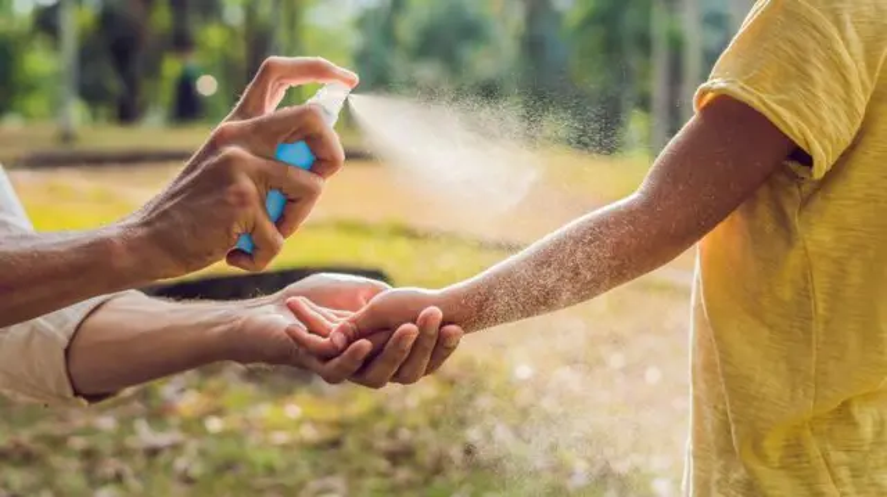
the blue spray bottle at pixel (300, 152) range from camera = 128.1 centimeters
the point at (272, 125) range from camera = 126.2 centimeters
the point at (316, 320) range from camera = 140.9 centimeters
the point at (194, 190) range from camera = 126.6 centimeters
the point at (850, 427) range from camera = 124.0 centimeters
